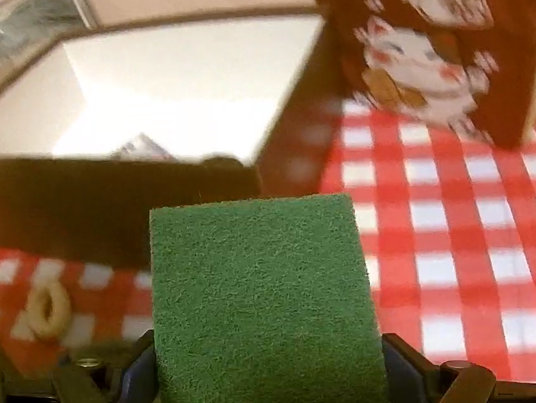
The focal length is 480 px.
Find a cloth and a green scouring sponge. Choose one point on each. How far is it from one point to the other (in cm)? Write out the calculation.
Cloth: pixel (483, 245), depth ≈ 33.0 cm
Green scouring sponge: pixel (272, 374), depth ≈ 11.8 cm
Offset across the image ≈ 15.9 cm
Depth offset = 33.0 - 11.8 = 21.2 cm
Straight-line distance = sqrt(offset across the image^2 + depth offset^2) = sqrt(15.9^2 + 21.2^2) = 26.5 cm
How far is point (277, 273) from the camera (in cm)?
13.1
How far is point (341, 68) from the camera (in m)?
0.454
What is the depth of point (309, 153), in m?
0.359
